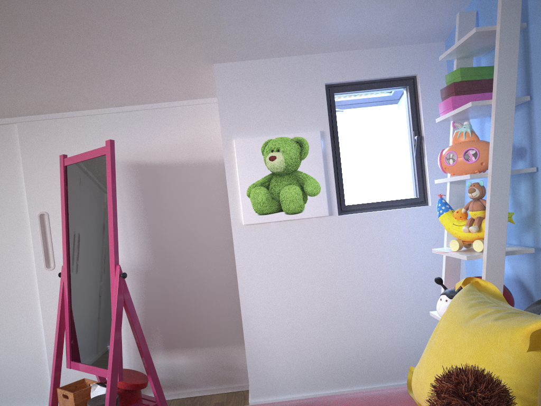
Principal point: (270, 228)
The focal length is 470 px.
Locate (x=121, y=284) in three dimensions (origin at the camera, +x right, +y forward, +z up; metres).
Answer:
(-0.70, 2.19, -0.26)

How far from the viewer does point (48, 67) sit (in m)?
2.26

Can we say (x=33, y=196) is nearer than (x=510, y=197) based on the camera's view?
No

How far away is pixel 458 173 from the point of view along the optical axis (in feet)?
6.35

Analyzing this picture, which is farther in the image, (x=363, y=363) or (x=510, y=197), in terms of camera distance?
(x=363, y=363)

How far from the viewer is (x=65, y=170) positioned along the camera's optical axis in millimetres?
2508

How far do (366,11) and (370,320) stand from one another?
4.97ft

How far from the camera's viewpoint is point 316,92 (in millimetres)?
2424

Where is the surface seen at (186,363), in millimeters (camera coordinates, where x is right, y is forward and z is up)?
(-508, 2818, -814)

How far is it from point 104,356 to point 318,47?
73.2 inches

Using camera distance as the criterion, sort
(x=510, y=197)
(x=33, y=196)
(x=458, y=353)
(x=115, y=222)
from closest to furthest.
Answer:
(x=458, y=353)
(x=510, y=197)
(x=115, y=222)
(x=33, y=196)

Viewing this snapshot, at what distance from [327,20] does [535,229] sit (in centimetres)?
127

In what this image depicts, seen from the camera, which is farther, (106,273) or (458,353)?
(106,273)

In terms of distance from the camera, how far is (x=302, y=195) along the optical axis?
242 cm

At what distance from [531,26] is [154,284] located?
2.25m

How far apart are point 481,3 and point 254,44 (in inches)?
40.4

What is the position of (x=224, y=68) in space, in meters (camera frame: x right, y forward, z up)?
(-0.23, 2.40, 0.82)

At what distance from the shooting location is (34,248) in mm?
2755

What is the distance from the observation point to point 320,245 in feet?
8.06

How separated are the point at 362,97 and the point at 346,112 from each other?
117 millimetres

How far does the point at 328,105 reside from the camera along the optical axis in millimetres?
2463

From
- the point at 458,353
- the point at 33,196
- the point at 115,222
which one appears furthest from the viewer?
the point at 33,196

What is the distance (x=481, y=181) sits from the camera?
1844mm
